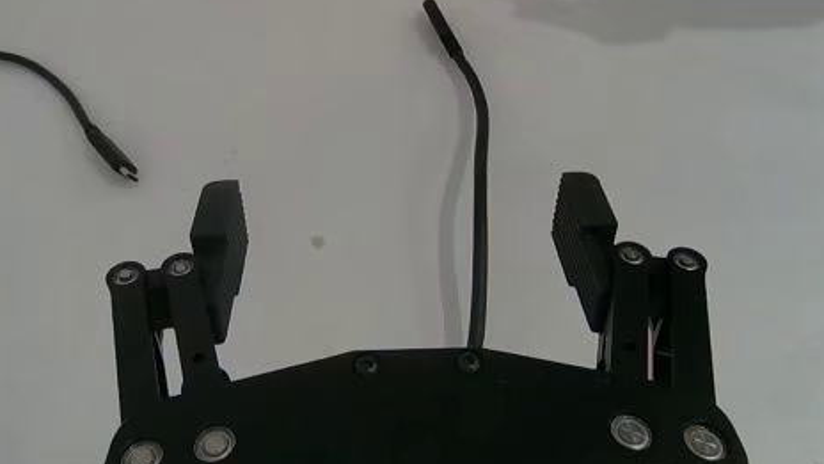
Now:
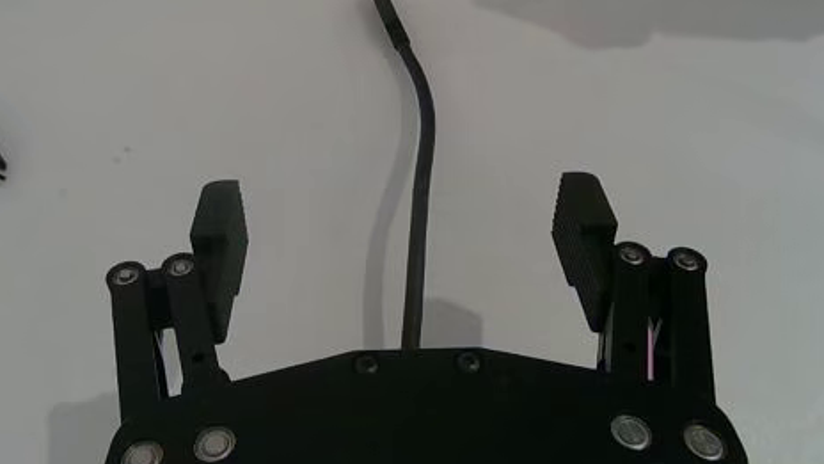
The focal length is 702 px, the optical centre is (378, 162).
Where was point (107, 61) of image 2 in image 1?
[210, 82]
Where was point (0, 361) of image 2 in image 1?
hidden
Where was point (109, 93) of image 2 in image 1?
[214, 108]
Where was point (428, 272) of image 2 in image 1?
[491, 235]
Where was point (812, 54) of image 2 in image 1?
[814, 38]
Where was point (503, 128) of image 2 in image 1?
[546, 117]
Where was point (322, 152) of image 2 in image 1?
[395, 145]
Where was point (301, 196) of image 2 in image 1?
[381, 181]
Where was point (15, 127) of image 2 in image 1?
[140, 140]
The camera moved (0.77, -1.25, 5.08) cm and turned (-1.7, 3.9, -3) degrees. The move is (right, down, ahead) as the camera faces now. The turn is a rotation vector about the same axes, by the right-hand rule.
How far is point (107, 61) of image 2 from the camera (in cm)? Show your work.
Same point in image 1: (210, 82)
Lens distortion: small
Without the rotation = (210, 82) rotated by (1.7, -3.9, 3) degrees = (163, 49)
Parallax in x = 163 - 107 = 56 px
Pixels from centre = 163 - 378 = -215 px
Depth = (focal length · move right - pixels from centre · move ahead) / parallax = (702 · 0.77 - (-215) · 5.08) / 56 = (540.54 - (-1092.2)) / 56 = 1632.74 / 56 = 29.2 cm
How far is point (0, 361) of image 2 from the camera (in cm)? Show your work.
Same point in image 1: hidden, so can't triangulate
Depth ≈ 20.6 cm
